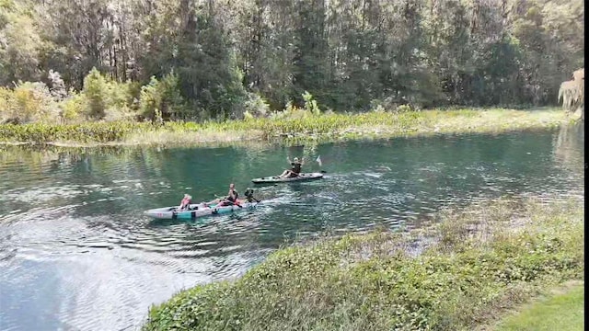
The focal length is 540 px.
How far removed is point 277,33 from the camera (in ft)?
200

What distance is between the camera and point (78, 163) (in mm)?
33062

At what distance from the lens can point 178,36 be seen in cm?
5416

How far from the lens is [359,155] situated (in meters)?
34.1

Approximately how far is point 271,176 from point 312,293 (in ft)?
57.5

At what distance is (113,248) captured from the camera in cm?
1667

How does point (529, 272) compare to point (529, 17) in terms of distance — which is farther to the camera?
point (529, 17)

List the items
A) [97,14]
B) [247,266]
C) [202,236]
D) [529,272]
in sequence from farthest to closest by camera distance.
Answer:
[97,14], [202,236], [247,266], [529,272]

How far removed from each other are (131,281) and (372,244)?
6448 mm

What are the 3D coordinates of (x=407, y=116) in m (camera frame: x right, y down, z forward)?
(11.18, -4.88, 53.75)

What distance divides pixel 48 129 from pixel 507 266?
1539 inches

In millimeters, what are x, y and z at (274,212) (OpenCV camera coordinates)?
(-752, 1802, 20609)

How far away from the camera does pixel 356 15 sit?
65.6m

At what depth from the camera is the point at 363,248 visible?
47.8 feet

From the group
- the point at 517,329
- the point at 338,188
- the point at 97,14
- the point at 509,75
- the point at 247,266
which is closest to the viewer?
the point at 517,329

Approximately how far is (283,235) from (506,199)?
30.1 ft

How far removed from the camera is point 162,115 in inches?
2029

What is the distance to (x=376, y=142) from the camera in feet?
132

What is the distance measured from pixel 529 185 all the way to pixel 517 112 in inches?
1547

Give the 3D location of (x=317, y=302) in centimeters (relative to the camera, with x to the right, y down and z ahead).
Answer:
(43, 263, 1034)

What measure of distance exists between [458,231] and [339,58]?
5197 cm

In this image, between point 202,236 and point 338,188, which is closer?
point 202,236
